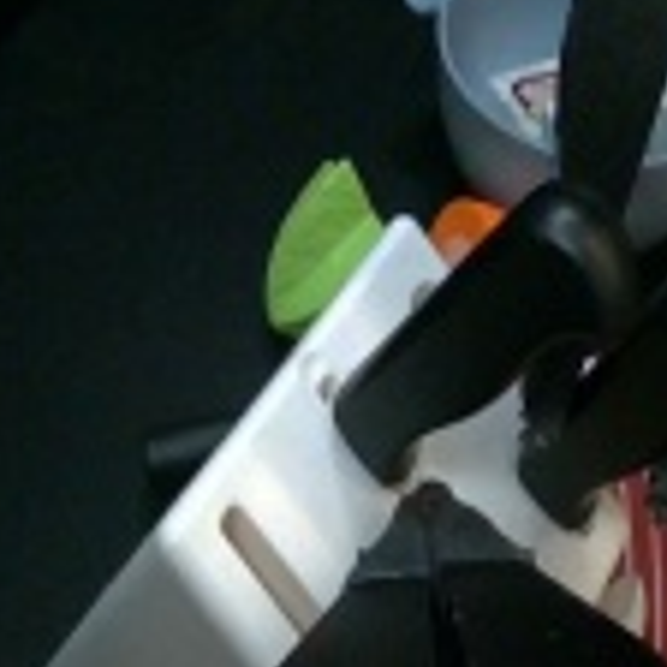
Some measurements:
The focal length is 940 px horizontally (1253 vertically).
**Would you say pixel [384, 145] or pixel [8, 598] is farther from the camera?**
pixel [384, 145]

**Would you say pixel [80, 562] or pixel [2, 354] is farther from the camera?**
pixel [2, 354]

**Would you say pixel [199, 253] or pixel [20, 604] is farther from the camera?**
pixel [199, 253]

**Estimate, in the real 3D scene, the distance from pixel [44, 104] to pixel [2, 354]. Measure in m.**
0.114

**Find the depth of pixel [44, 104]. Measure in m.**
0.427

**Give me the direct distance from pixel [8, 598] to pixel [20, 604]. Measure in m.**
0.005

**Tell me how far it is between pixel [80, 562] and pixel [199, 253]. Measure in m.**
0.110

